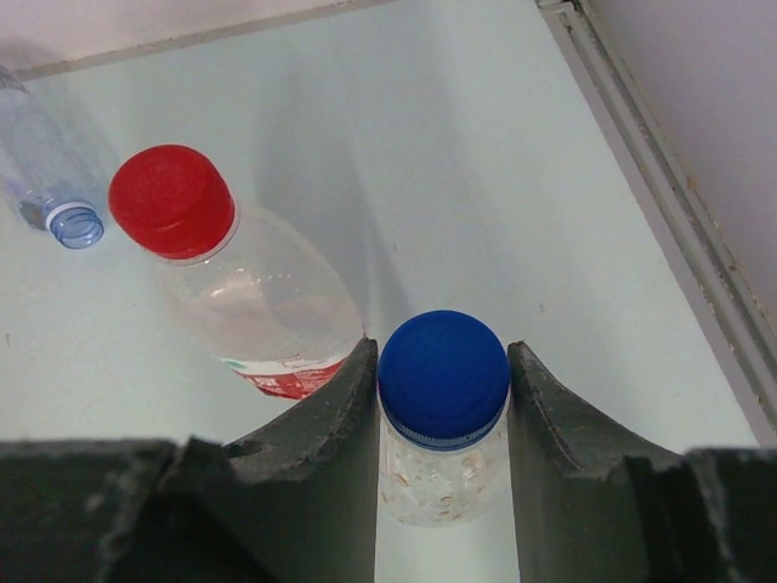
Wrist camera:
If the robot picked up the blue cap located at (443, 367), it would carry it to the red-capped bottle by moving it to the left in the frame.
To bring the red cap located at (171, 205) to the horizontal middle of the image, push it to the right.
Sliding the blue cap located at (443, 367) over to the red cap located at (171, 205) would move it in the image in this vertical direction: up.
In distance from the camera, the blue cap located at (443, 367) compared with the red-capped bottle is closer.
